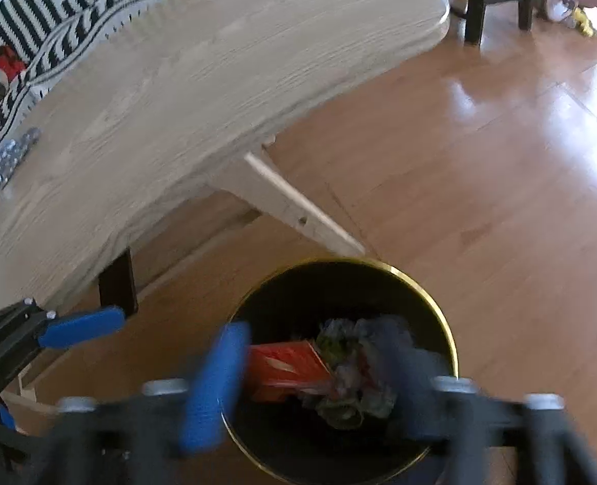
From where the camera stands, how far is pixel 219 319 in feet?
2.044

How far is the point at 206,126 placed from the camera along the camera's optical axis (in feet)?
0.609

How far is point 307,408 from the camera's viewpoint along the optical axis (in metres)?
0.465

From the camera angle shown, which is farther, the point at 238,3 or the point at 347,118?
the point at 347,118

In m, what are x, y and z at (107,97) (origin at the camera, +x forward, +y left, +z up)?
(0.271, 0.211, 0.159)

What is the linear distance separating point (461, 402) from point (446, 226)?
57.1 centimetres

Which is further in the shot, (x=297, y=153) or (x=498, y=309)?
(x=297, y=153)

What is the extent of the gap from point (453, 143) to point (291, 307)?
547 mm

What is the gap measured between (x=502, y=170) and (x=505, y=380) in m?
0.449

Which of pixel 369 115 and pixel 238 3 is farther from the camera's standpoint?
pixel 369 115

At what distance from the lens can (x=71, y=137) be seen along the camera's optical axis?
0.864ft

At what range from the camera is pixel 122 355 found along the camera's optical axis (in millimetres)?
643

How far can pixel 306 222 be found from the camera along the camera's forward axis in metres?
0.427

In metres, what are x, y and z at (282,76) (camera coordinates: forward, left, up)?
(0.187, 0.011, 0.110)

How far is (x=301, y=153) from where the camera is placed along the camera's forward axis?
735 mm

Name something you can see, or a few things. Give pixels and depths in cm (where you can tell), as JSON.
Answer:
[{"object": "slanted leg", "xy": [300, 215], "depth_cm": 40.8}, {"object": "red cigarette box", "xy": [282, 366]}, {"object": "curved wooden table", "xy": [207, 82], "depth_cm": 21.1}, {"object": "crumpled silver wrapper", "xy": [5, 164]}]

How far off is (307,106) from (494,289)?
0.512 metres

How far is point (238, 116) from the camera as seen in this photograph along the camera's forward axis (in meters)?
0.181
